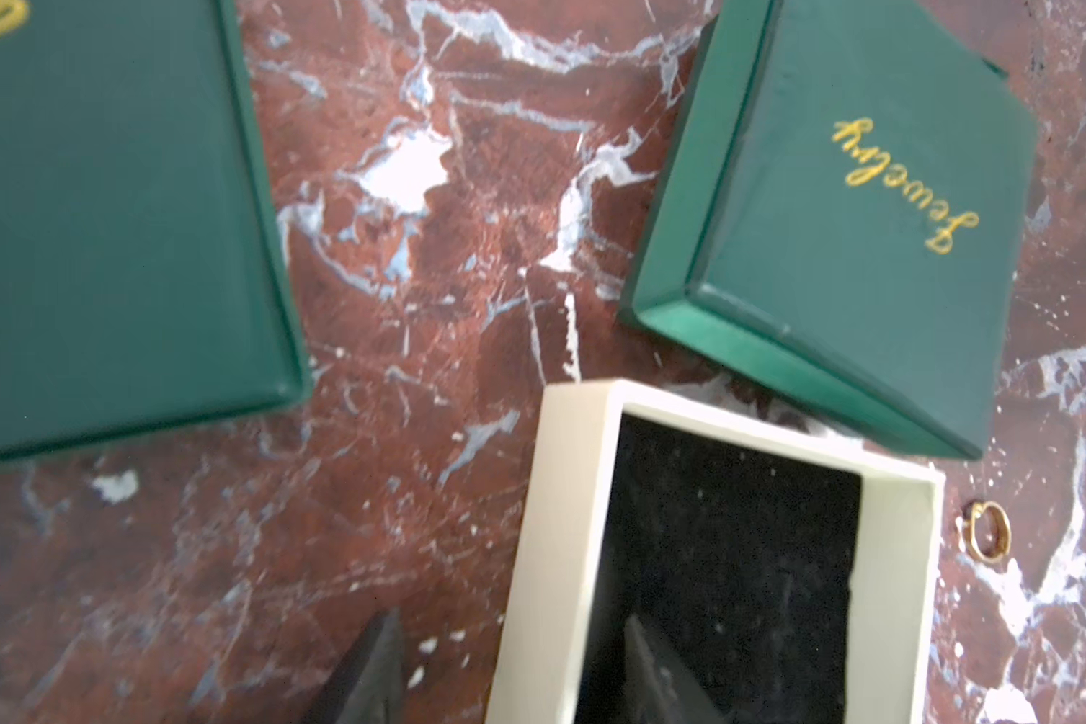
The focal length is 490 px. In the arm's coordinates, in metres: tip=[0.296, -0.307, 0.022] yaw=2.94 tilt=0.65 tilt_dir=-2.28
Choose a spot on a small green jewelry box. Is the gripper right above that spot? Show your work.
Small green jewelry box: pixel (829, 247)
Where the gripper would land: (516, 642)
Error right in the picture ≈ 0.055 m
Error up in the picture ≈ 0.071 m
Picture right, in the arm's axes = (cos(yaw), sin(yaw)) = (cos(2.94), sin(2.94)) = (-0.980, 0.200)
Picture up, in the arm's axes = (-sin(yaw), cos(yaw)) = (-0.200, -0.980)
Move = error right · picture right + error up · picture up = 0.055 · (-0.980, 0.200) + 0.071 · (-0.200, -0.980) = (-0.068, -0.059) m
Target = tip + move = (0.296, -0.307) + (-0.068, -0.059) = (0.228, -0.366) m
Distance to move = √((-0.068)² + (-0.059)²) = 0.090 m
Lined up (within 0.02 m)? 0.090 ≥ 0.02, so no
